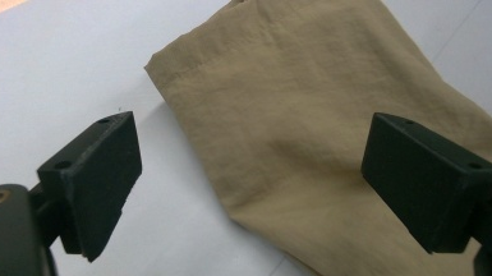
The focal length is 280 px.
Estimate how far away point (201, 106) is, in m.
0.160
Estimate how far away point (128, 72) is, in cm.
22.1
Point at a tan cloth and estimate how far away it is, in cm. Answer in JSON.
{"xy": [276, 79], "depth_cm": 15.3}
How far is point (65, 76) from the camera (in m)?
0.213
